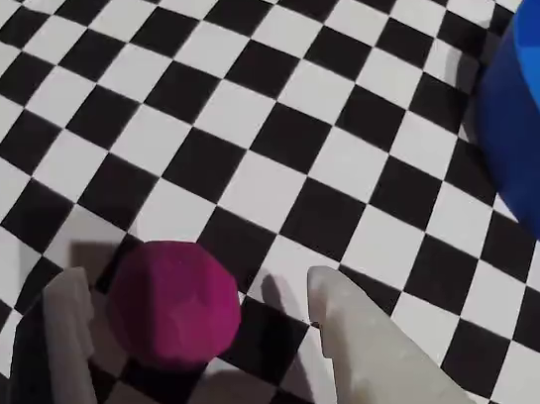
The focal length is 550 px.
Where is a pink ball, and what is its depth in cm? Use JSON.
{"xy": [173, 308], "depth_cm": 12.0}
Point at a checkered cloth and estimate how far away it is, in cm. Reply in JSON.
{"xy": [264, 109], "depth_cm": 17.7}
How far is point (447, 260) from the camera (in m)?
0.156
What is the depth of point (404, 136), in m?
0.175
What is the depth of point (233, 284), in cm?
13.2
